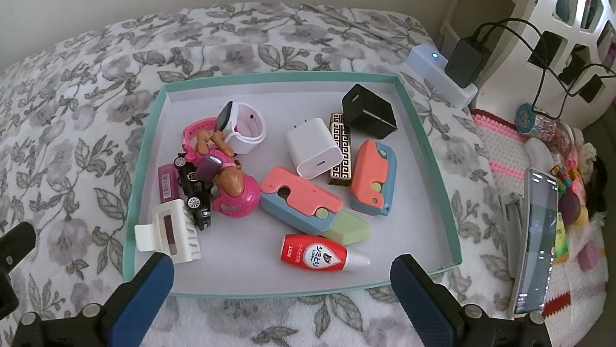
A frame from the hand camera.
Prompt: If the red-white tube at pixel (x=316, y=253) and the black toy car at pixel (x=198, y=193) traded places in a tray, with the red-white tube at pixel (x=316, y=253) moving to where the black toy car at pixel (x=198, y=193) is, which way in the image would the red-white tube at pixel (x=316, y=253) move, left or right?
Response: Left

Prompt: Sweeping the white charger block at pixel (x=314, y=151) away from the black toy car at pixel (x=198, y=193) means moving it which way in the image, left or right?
Response: Right

Prompt: If the photo were a map with north at the top, would the red-white tube at pixel (x=316, y=253) be north of the black toy car at pixel (x=198, y=193)?
Response: No

Prompt: Would shifting the black plug adapter at pixel (x=470, y=55) to the right, in the camera's view, reduce its clearance from the white charger block at pixel (x=314, y=151)?
Response: No

Prompt: Which direction, right or left, would a camera pan that heads away from the black plug adapter at pixel (x=470, y=55)?
Response: Left

